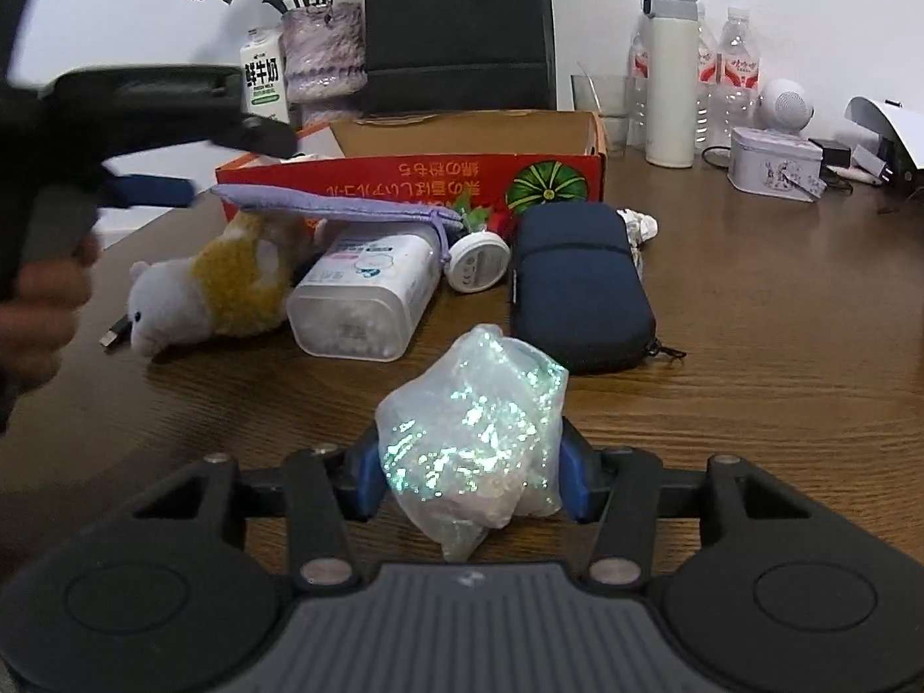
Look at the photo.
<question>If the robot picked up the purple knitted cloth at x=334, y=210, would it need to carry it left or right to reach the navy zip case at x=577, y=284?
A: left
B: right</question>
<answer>B: right</answer>
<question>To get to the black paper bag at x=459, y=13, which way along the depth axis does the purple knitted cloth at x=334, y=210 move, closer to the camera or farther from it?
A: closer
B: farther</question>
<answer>B: farther</answer>
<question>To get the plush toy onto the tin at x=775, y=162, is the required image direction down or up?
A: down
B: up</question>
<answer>B: up</answer>
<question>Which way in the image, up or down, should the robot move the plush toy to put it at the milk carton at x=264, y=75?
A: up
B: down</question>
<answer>A: up</answer>
